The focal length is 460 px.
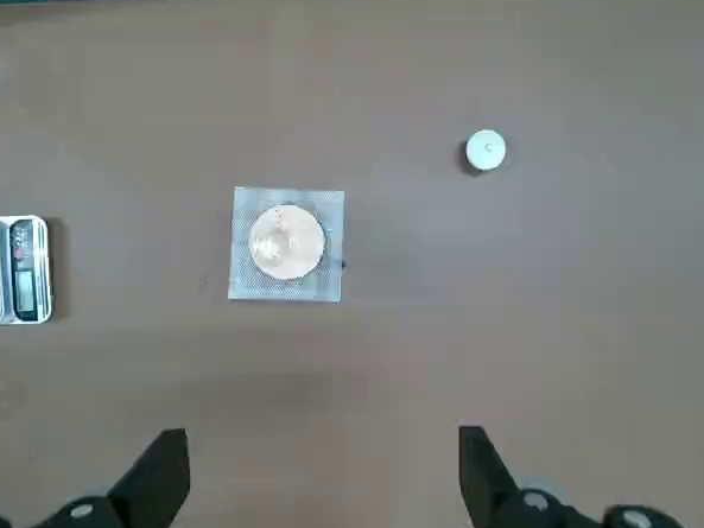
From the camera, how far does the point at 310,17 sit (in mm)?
639

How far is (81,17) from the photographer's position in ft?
2.109

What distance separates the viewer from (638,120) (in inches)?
24.92

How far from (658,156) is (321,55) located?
0.488 metres

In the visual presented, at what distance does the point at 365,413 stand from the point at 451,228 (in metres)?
0.287

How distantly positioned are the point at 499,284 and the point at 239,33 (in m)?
0.503

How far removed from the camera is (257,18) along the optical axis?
25.18 inches

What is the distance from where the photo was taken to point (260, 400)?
64.6cm

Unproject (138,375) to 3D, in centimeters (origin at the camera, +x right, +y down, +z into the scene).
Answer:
(-30.3, 15.8, 64.8)

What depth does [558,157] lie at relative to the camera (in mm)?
636

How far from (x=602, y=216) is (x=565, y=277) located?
9.8 cm

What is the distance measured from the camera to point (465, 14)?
63.5cm

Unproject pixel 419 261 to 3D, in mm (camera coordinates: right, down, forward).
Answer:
(94, -3, 641)

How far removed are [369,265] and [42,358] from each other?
48.5 cm

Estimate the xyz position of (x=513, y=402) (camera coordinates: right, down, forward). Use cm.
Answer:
(22.7, 19.5, 64.1)

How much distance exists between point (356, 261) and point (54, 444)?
506 millimetres

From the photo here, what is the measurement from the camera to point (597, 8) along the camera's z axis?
0.632 metres

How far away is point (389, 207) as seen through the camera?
640mm
